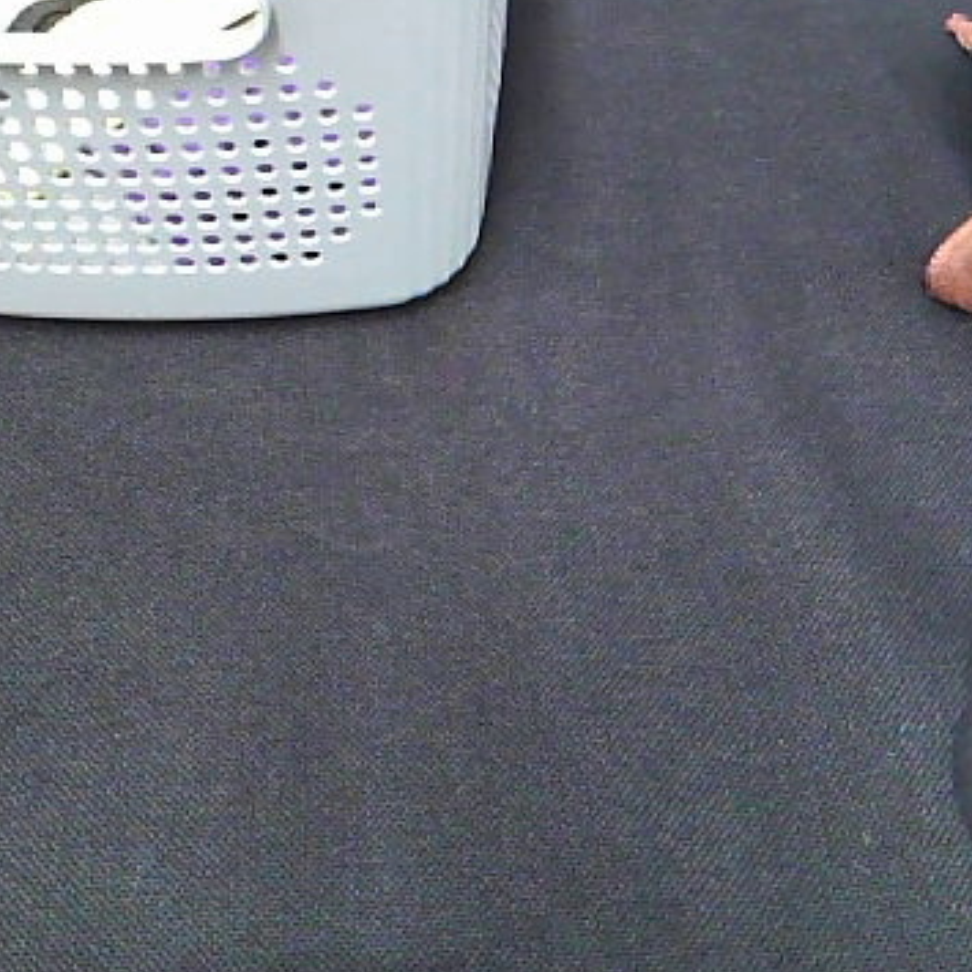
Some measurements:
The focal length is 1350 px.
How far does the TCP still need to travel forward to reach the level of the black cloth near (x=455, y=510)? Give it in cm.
25.6 centimetres
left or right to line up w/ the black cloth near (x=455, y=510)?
right
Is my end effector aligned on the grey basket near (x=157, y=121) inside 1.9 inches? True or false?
false
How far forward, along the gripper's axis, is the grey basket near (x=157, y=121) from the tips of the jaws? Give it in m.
0.272 metres
